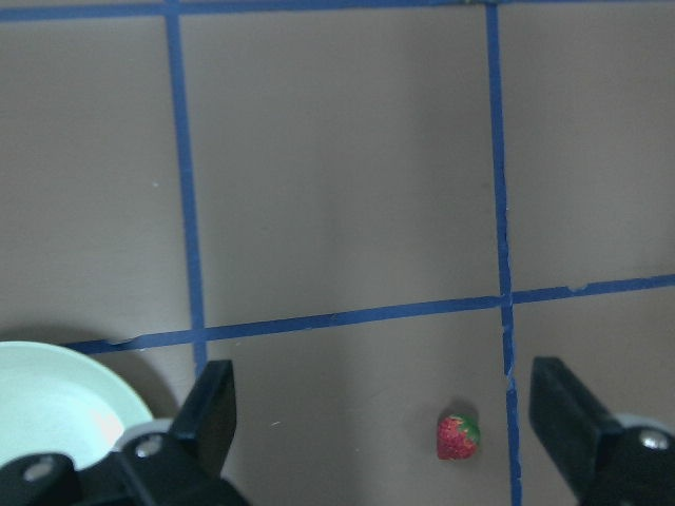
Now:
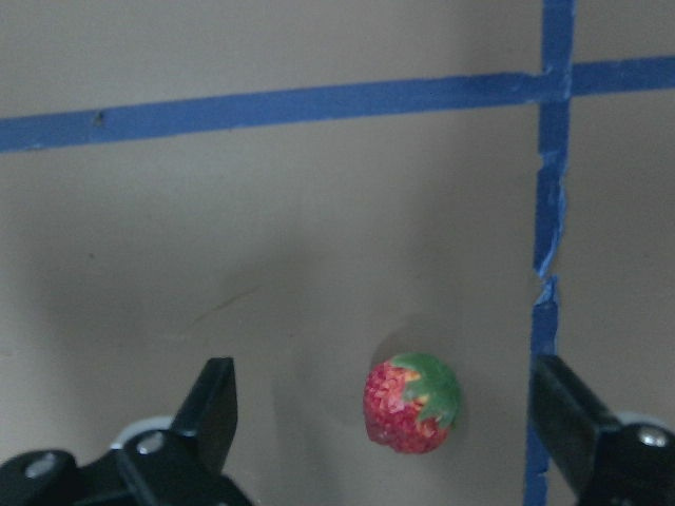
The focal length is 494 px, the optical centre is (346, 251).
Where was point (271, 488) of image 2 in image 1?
[390, 488]
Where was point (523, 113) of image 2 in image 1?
[495, 311]
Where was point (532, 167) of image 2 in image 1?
[500, 332]
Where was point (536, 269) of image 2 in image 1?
[505, 375]
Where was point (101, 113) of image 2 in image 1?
[334, 313]
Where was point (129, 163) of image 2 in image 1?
[342, 333]
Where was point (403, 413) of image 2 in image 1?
[457, 438]
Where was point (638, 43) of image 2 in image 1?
[535, 284]
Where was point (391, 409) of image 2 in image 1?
[452, 436]
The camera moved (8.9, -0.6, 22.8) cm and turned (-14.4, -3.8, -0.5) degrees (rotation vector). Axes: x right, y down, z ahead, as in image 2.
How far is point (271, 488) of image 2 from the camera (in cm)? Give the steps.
Same point in image 1: (390, 488)
Lens distortion: small
Without the rotation = (390, 488) rotated by (14.4, 3.8, 0.5) degrees = (417, 351)
Parallax in x = 417 − 271 = 146 px
Pixels from centre = 417 − 346 = 71 px
Depth = (focal length × move right − pixels from centre × move ahead) / parallax = (494 × 8.9 − 71 × 22.8) / 146 = (4396.6 − 1618.8) / 146 = 2777.8 / 146 = 19.0 cm
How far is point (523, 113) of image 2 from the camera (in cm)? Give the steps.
Same point in image 1: (495, 311)
Lens distortion: small
Without the rotation = (495, 311) rotated by (14.4, 3.8, 0.5) degrees = (532, 188)
Parallax in y = 188 − 113 = 75 px
Pixels from centre = 188 − 251 = -63 px
Depth = (focal length × move down − pixels from centre × move ahead) / parallax = (494 × (-0.6) − (-63) × 22.8) / 75 = (-296.4 − (-1436.4)) / 75 = 1140 / 75 = 15.2 cm
